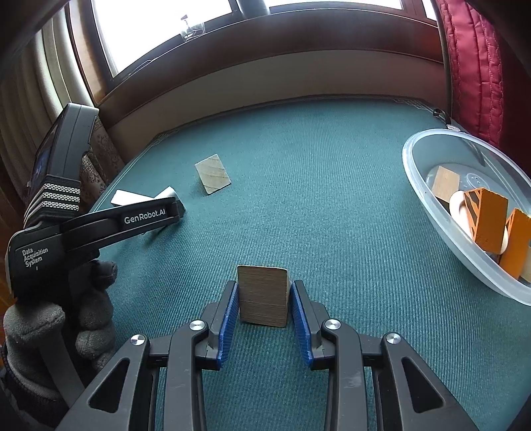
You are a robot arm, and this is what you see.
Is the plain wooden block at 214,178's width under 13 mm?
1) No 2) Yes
1) No
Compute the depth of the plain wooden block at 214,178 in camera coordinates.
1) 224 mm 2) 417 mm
1) 224 mm
